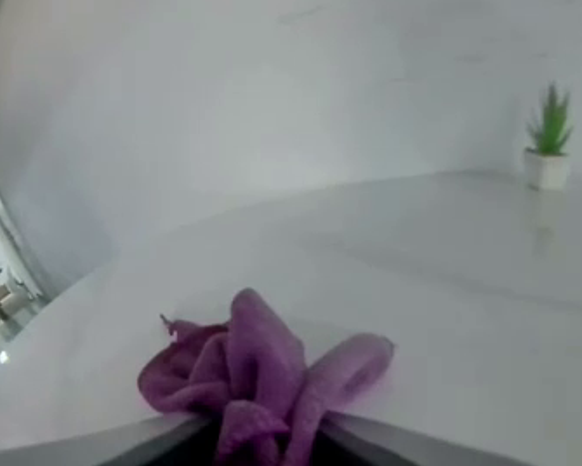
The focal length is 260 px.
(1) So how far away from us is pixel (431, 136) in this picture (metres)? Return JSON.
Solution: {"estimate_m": 0.407}
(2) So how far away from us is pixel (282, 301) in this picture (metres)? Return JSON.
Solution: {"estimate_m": 0.234}
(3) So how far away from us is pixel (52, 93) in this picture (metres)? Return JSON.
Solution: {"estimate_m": 0.729}
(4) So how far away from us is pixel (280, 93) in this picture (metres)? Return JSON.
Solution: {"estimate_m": 0.474}
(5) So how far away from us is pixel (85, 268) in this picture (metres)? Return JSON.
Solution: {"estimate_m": 1.323}
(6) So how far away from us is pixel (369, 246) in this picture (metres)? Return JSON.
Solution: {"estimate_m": 0.279}
